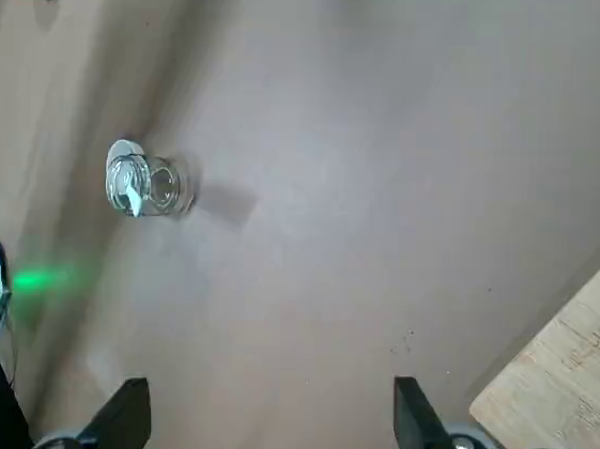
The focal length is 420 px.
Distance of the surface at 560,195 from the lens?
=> 315 mm
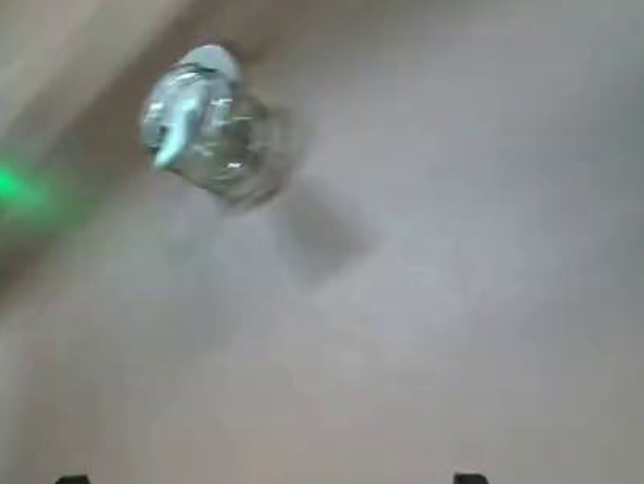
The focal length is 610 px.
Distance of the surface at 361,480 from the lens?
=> 324 mm
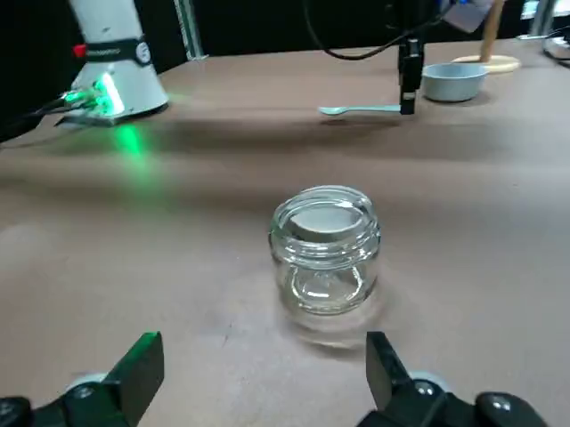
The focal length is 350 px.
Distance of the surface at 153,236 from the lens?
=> 373 mm
